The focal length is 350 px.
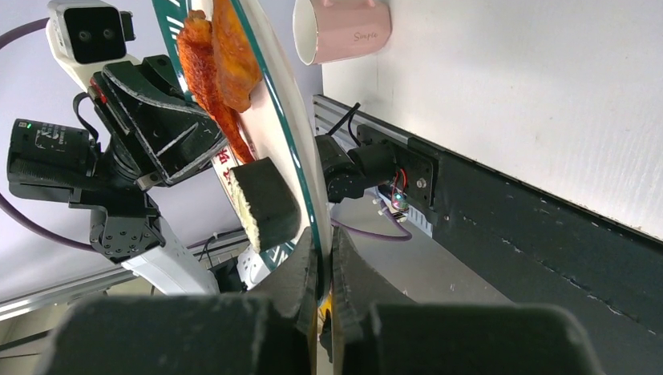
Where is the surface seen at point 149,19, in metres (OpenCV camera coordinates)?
(-0.314, -0.290, 0.592)

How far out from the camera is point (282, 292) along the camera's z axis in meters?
0.078

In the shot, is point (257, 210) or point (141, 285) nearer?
point (257, 210)

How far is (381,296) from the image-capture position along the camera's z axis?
0.249 ft

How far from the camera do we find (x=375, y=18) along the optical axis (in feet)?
1.396

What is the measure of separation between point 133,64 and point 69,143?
0.093m

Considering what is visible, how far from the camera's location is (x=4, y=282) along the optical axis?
2.169 ft

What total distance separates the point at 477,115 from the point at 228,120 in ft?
0.855

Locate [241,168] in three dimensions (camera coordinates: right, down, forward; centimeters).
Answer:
(-4.9, -1.0, 18.8)

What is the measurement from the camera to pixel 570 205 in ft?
0.953

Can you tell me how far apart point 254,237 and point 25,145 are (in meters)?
0.243

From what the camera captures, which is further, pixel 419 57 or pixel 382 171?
pixel 382 171

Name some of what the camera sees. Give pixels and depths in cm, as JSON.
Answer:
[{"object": "plate", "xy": [280, 114], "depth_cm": 10.3}, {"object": "pink mug", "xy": [342, 30], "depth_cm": 40.8}]

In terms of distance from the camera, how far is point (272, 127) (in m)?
0.177

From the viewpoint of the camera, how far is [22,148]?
0.282 metres

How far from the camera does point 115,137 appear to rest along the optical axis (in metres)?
0.275

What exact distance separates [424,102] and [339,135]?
0.277 metres

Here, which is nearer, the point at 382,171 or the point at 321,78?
the point at 382,171
